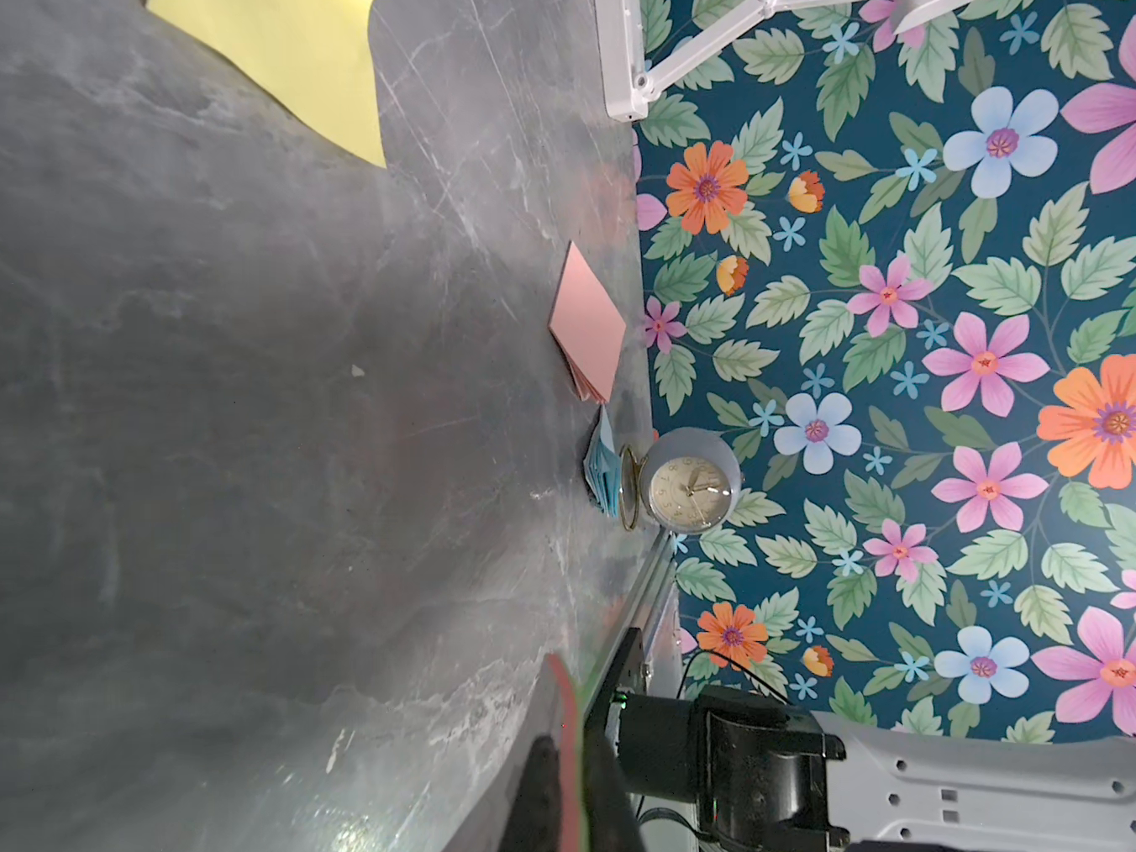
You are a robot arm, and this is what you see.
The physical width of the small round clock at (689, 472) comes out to 8 cm.
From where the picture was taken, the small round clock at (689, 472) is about 48 cm away.
